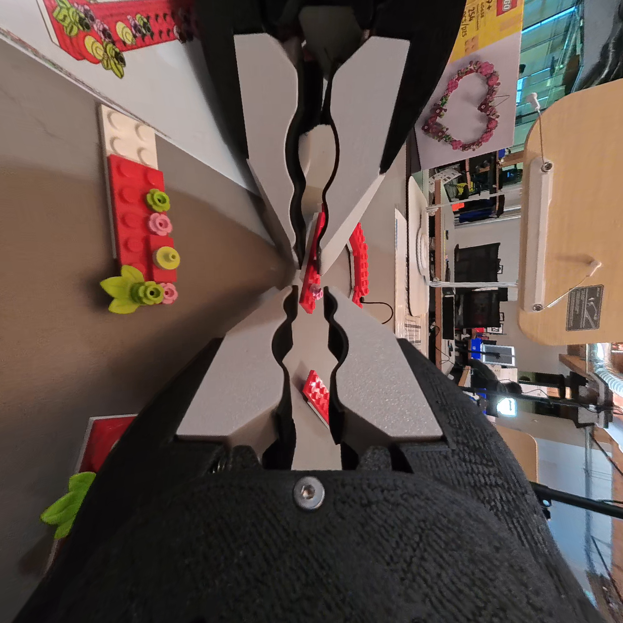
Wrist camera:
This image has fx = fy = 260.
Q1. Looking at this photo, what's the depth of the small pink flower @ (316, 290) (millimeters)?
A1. approx. 154 millimeters

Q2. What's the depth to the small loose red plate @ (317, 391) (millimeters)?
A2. approx. 178 millimeters

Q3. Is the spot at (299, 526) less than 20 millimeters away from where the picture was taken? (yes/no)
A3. no

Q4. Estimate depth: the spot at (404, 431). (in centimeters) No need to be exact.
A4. approx. 6 centimeters

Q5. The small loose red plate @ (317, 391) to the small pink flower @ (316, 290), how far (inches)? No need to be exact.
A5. approx. 3 inches

